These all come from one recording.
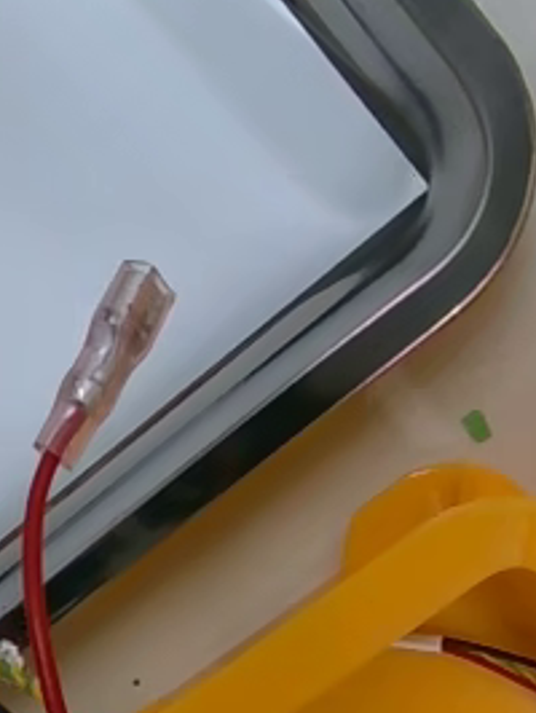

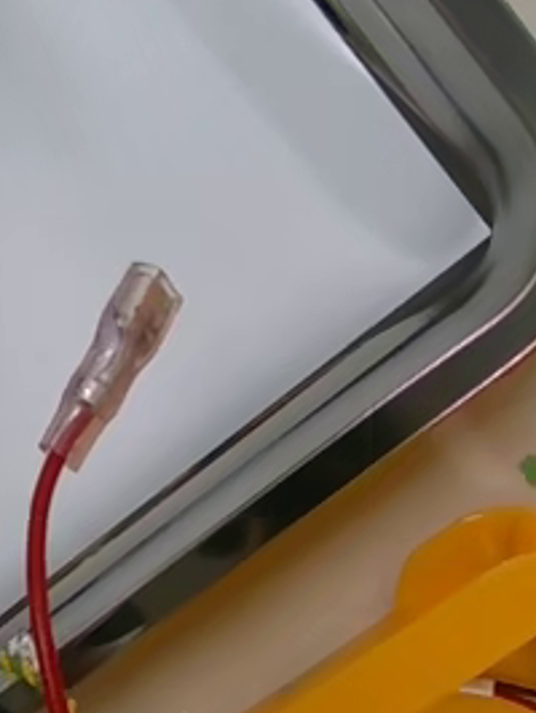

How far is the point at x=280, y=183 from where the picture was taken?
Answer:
10.3 in.
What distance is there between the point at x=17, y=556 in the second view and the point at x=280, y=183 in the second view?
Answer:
4.5 in.
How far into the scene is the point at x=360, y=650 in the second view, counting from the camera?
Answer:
8.5 in.
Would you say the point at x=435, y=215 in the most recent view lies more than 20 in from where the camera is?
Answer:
No.
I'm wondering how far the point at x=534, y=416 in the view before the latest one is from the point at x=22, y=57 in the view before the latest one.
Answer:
6.0 in.
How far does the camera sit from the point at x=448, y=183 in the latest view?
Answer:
10.2 in.
